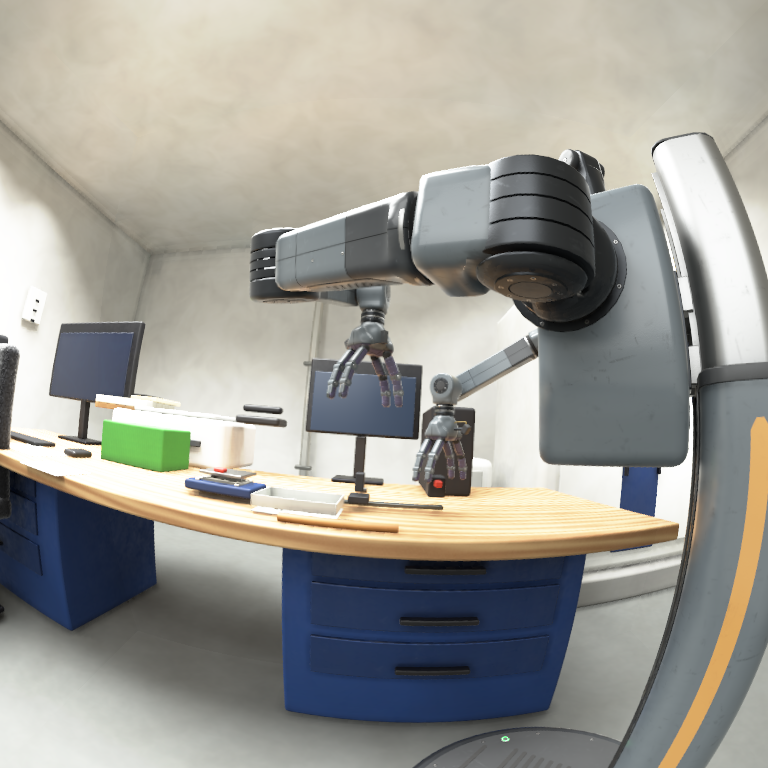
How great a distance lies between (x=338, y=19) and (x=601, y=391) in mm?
2162

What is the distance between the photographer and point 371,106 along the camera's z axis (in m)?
1.881

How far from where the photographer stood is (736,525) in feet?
0.653

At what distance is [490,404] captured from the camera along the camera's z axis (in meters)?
3.577

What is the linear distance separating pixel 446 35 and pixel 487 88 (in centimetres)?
45.5

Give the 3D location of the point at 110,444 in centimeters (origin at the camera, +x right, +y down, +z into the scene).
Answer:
(-113.1, 25.0, 119.9)

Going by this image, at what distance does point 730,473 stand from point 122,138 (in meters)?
3.520

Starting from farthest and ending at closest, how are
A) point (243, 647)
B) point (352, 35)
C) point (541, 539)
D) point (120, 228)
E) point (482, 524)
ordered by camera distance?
point (120, 228) > point (352, 35) > point (243, 647) > point (482, 524) > point (541, 539)

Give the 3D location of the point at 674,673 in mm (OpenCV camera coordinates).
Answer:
(292, 291, 197)

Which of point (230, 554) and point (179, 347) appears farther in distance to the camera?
point (179, 347)

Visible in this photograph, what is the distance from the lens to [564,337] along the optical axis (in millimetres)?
336

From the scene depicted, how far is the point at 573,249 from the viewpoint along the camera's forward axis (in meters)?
0.226

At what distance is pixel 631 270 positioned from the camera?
28.8 cm

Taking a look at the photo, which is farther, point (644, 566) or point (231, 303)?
point (231, 303)

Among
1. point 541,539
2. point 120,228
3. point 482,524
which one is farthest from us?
point 120,228

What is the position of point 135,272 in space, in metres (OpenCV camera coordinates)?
(-3.075, -1.380, 3.639)

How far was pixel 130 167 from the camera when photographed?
2.236 meters

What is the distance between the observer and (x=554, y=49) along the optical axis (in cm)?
122.9

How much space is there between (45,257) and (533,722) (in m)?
4.497

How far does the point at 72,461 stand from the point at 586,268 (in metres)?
1.562

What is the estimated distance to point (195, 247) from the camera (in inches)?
149.60

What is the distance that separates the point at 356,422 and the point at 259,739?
1356 millimetres

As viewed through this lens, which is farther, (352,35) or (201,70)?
(201,70)
